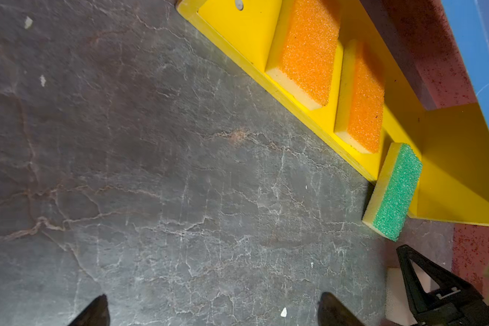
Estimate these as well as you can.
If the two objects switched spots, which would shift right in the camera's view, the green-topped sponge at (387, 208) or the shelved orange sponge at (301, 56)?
the shelved orange sponge
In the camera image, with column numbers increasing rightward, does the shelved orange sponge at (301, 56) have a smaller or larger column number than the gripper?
larger
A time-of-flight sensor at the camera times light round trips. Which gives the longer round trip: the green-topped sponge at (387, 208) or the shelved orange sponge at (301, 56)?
the green-topped sponge
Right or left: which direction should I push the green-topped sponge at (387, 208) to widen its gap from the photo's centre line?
right
